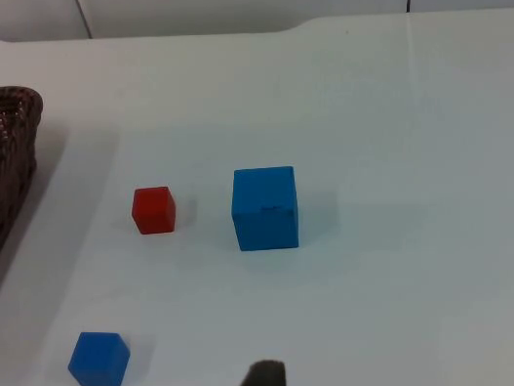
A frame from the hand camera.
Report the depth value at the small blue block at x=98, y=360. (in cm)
41.2 cm
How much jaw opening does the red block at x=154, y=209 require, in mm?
38 mm
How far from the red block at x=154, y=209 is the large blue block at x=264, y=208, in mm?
102 mm
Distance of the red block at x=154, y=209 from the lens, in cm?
50.1 cm
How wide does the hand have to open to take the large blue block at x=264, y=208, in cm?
5.2 cm
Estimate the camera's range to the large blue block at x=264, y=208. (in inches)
18.3 in
